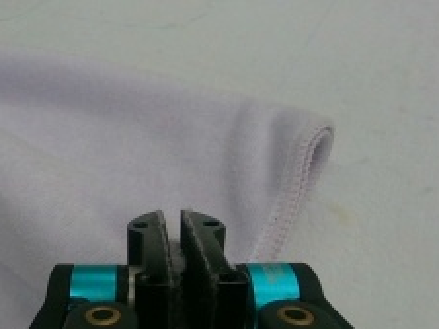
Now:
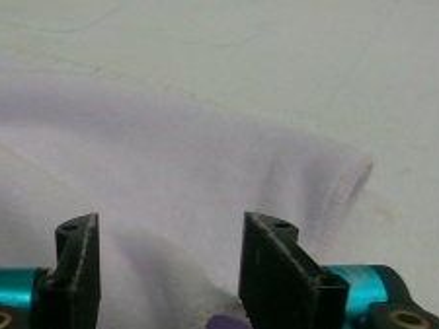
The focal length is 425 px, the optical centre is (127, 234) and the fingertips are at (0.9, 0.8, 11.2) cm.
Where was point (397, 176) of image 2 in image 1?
[352, 167]
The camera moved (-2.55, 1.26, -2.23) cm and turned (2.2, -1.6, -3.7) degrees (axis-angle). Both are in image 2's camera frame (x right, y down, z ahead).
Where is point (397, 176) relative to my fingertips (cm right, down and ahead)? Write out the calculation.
In image 1: (352, 167)
Lens distortion: small
Without the rotation = (352, 167) rotated by (-2.2, 1.6, 3.7) degrees = (370, 198)
Parallax in x = 370 − 397 = -27 px
Pixels from centre = 370 − 127 = 243 px
Depth = (focal length × move right − pixels from centre × move ahead) ÷ parallax = (425 × (-2.55) − 243 × (-2.23)) ÷ (-27) = (-1083.75 − (-541.89)) ÷ (-27) = -541.86 ÷ (-27) = 20.1 cm
Right of the camera ≈ 12.9 cm
Down from the camera ≈ -2.8 cm
From the fingertips = (right, down, depth) − fingertips = (12.9, -2.8, 20.1) − (0.9, 0.8, 11.2) = (12.0, -3.6, 8.9) cm
Is that point where the fingertips would close? no
